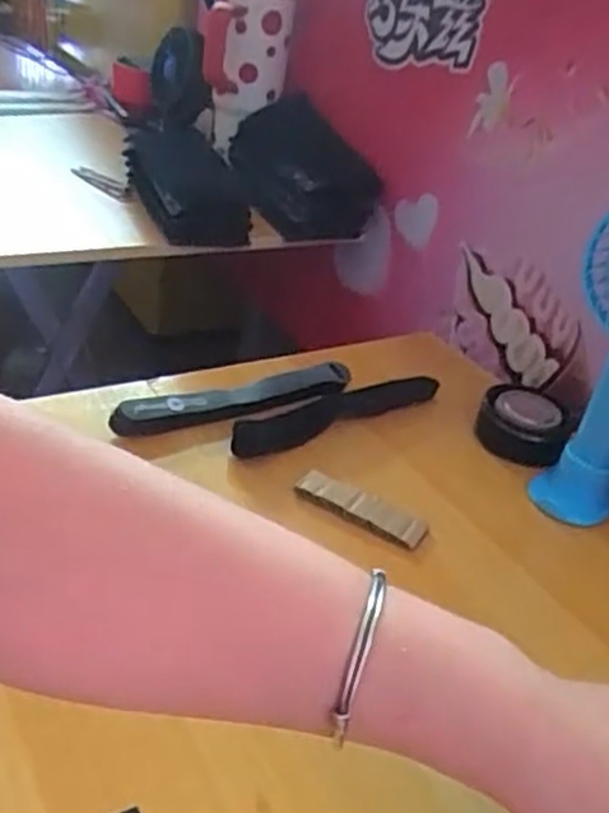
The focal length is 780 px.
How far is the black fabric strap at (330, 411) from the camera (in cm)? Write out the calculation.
Endpoints: (230, 444), (440, 385)
Real size ≈ 16.6 cm
Apparent size = √((440 − 230)² + (444 − 385)²) = 218 px
Distance = focal length × real size / apparent size = 780 × 16.6 / 218 = 59.4 cm
